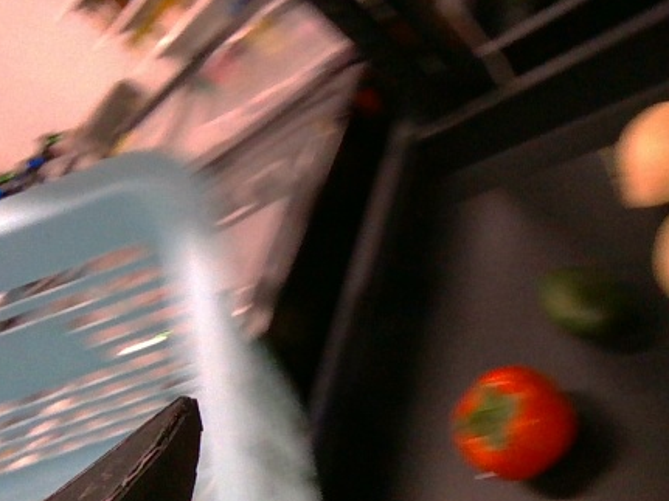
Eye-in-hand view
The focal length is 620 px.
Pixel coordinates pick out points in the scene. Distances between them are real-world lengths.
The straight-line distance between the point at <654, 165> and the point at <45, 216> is 0.446 metres.
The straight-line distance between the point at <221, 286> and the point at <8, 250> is 0.100 metres.
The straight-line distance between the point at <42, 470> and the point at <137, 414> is 0.081 metres.
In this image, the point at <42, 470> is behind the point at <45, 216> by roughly 0.116 metres.
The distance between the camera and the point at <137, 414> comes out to 0.337 metres.
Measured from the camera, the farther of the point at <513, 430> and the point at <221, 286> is the point at <513, 430>.
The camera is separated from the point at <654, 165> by 0.487 metres.
